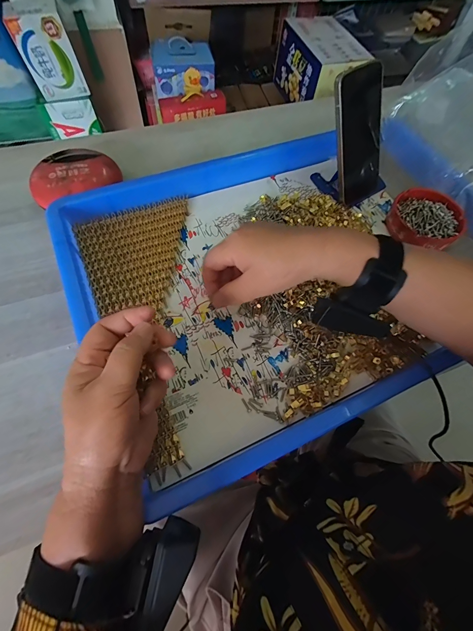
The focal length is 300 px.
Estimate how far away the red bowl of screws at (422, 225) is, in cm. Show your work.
Edge pixels: (385, 219), (466, 219)
Real span across the line of sight ≈ 11.3 cm
Apparent span = 466 - 385 = 81 px
Depth = focal length · real span / apparent span = 300 · 11.3 / 81 = 41.9 cm
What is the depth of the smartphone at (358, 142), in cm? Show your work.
Edge pixels: (358, 65), (358, 203)
Real span across the line of sight ≈ 18.5 cm
Apparent span = 203 - 65 = 138 px
Depth = focal length · real span / apparent span = 300 · 18.5 / 138 = 40.2 cm
